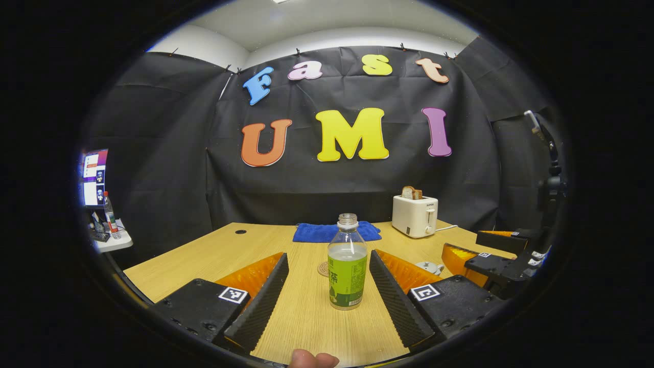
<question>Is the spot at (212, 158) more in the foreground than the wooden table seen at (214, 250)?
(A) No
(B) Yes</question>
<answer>(A) No</answer>
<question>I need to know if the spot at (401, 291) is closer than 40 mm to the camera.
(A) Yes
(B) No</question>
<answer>(B) No</answer>
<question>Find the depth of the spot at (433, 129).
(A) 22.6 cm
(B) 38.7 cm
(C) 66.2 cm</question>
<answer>(C) 66.2 cm</answer>
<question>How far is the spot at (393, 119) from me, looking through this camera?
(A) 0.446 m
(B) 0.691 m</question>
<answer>(B) 0.691 m</answer>
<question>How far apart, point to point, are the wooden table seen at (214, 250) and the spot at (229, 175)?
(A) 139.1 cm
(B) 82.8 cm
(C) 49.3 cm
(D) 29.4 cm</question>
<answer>(C) 49.3 cm</answer>
